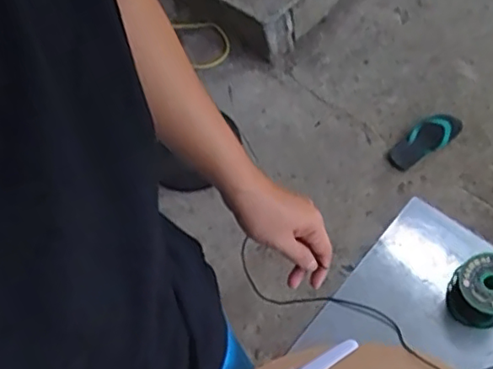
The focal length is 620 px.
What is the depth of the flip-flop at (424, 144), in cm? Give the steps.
Endpoints: (388, 161), (457, 118)
Real span ~ 22.1 cm
Span in pixels = sqrt((457 - 388)**2 + (161 - 118)**2) = 81 px
Depth = focal length * real span / span in pixels = 620 * 22.1 / 81 = 169.2 cm
